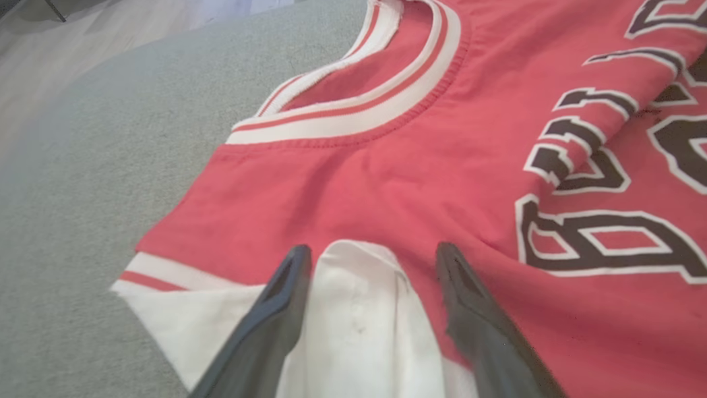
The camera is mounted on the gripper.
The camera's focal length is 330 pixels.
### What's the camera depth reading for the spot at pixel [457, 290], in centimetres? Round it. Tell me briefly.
The camera is 8 cm from the spot at pixel [457, 290].

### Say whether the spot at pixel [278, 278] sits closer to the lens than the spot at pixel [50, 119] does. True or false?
true

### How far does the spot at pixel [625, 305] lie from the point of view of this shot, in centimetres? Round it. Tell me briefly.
Estimated at 9 cm.

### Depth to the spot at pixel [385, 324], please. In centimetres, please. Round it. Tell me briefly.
The depth is 10 cm.

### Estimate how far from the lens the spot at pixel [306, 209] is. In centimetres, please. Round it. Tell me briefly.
13 cm or so.

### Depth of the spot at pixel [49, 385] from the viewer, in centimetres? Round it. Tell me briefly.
It's roughly 12 cm from the lens.

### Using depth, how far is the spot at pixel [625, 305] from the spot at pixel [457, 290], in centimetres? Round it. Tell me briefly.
Around 5 cm.

